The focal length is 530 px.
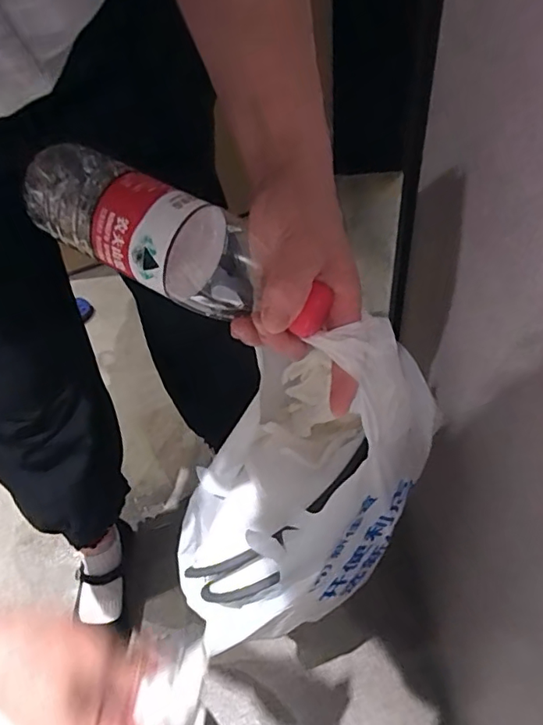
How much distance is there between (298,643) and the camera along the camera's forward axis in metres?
0.77

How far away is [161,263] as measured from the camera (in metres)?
0.30

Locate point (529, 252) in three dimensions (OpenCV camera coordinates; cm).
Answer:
(16.9, -7.2, 34.5)

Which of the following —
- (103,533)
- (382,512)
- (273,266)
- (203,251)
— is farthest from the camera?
(103,533)

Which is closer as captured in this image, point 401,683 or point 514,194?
point 514,194

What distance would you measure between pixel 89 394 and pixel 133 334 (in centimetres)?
48.8

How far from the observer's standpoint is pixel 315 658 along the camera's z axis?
0.77m

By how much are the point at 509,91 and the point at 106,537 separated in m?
0.75

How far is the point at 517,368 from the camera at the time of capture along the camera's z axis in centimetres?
38.4

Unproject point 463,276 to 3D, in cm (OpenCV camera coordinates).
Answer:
(17.5, -7.8, 47.9)

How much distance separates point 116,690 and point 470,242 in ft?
1.35

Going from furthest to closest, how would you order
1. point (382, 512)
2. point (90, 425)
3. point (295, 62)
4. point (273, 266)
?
1. point (90, 425)
2. point (382, 512)
3. point (295, 62)
4. point (273, 266)

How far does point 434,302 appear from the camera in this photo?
631 mm

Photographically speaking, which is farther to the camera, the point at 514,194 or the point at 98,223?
the point at 514,194

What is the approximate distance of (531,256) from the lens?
13.48 inches

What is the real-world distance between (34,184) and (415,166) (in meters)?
0.43

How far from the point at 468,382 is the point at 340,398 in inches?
9.02

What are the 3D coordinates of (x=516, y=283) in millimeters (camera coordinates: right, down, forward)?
(173, -55, 371)

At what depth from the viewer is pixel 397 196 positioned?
0.65 meters

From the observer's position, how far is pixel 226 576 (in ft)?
1.39

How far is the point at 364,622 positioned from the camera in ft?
2.55

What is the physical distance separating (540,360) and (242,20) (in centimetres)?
28.1

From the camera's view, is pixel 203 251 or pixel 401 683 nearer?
pixel 203 251
